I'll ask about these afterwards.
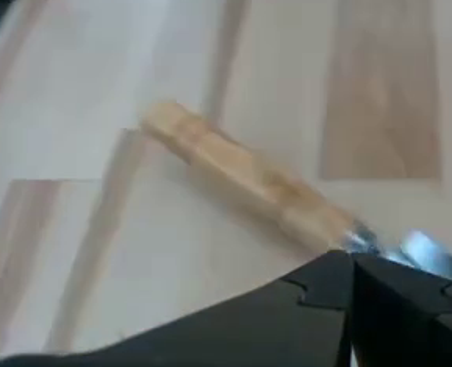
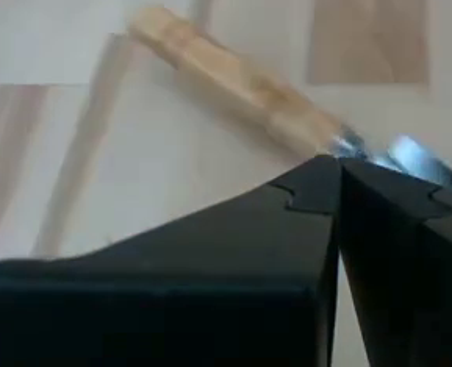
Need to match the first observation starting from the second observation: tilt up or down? up
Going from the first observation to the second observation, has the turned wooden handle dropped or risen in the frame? risen
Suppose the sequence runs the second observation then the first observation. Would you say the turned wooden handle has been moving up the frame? no
